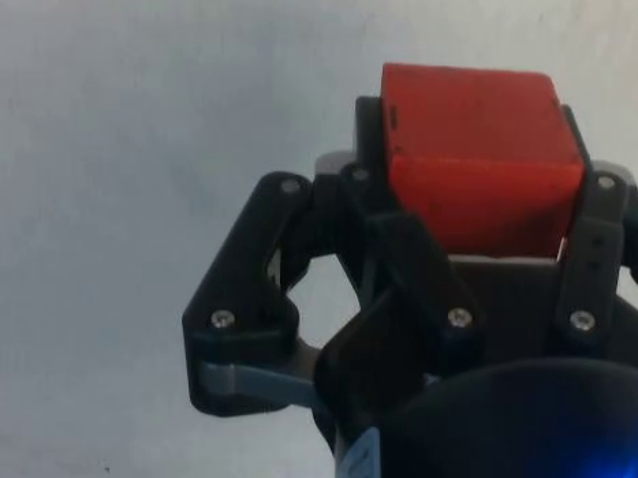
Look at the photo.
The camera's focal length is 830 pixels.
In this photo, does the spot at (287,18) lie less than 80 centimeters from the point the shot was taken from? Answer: Yes.
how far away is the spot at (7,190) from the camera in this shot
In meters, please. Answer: 0.452
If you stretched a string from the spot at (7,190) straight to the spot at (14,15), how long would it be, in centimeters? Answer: 10.2
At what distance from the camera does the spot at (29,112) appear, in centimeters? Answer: 42.2
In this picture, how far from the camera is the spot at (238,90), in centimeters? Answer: 41.3
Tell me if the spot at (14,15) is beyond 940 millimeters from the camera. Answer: No.
